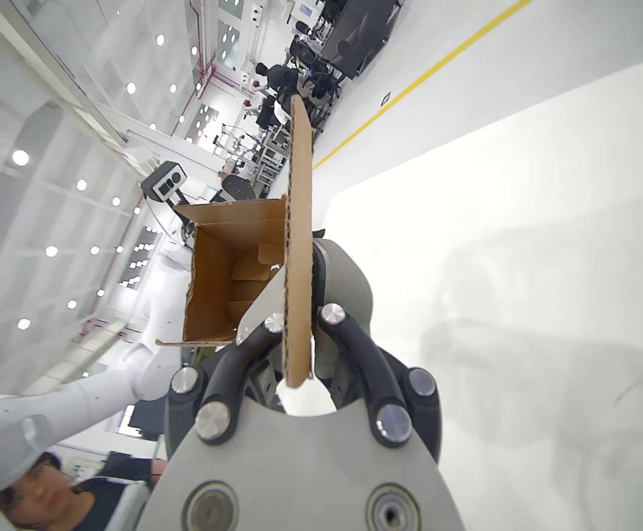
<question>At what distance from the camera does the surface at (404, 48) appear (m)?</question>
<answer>2.29 metres</answer>
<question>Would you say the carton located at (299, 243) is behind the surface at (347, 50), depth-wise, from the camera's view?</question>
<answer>No</answer>
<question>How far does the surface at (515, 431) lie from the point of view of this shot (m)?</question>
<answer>0.19 metres</answer>
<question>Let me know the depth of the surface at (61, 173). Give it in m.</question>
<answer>3.95 metres</answer>
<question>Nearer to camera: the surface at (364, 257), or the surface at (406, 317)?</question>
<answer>The surface at (406, 317)</answer>
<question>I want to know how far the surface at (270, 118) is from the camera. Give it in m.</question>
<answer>3.73 metres</answer>
